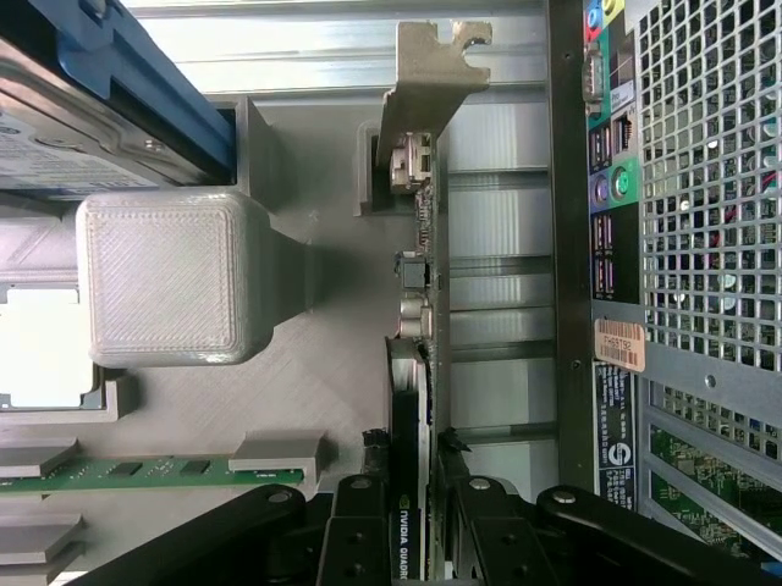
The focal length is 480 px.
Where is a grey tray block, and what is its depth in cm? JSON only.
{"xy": [165, 278], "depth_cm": 7.5}
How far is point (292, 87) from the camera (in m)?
0.22
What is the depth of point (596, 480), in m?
0.21
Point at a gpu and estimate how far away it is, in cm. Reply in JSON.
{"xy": [413, 366], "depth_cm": 14.2}
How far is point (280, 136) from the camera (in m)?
0.21
